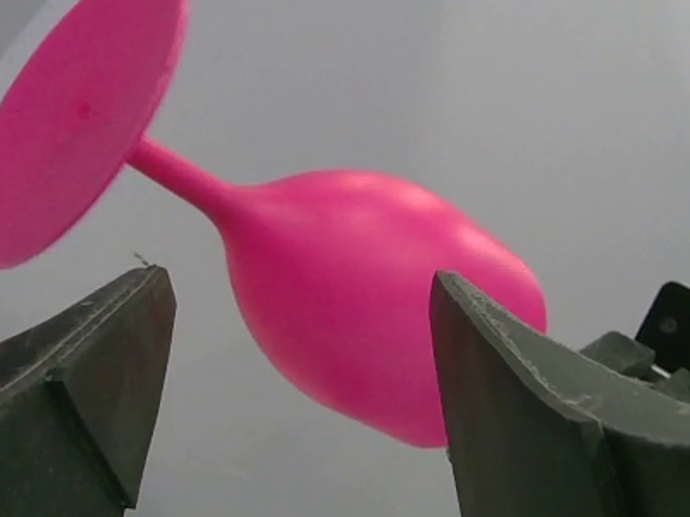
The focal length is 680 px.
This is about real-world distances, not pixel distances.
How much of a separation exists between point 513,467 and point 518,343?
20mm

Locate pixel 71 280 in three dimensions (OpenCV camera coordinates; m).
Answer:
(-0.340, 0.027, 0.827)

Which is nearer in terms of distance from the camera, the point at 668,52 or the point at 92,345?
the point at 92,345

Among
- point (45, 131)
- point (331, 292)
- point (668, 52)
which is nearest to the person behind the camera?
point (45, 131)

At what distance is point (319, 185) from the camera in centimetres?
18.6

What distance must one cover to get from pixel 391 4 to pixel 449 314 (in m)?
0.694

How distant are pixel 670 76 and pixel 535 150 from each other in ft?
0.554

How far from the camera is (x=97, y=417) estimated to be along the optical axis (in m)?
0.104

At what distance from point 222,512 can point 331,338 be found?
74.4cm

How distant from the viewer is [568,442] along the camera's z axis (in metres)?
0.068

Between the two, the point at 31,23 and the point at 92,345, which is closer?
the point at 92,345

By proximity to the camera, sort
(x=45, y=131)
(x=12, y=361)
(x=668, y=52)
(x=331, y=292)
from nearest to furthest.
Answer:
(x=12, y=361) < (x=45, y=131) < (x=331, y=292) < (x=668, y=52)

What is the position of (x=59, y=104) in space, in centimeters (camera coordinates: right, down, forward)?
(-6.0, -3.2, 13.6)

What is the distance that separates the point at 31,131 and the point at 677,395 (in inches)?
10.79

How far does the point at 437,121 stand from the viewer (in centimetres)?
77.3

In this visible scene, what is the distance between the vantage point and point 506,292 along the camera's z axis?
0.672 ft

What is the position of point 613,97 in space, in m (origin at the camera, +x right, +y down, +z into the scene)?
(0.304, -0.183, 0.760)

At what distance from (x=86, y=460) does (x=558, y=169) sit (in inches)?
29.28

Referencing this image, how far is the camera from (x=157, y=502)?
2.806 feet

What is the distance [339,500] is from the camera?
835 millimetres

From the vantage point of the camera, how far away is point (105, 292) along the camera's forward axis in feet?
0.405

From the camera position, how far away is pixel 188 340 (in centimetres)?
82.2

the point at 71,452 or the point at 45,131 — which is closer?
the point at 71,452
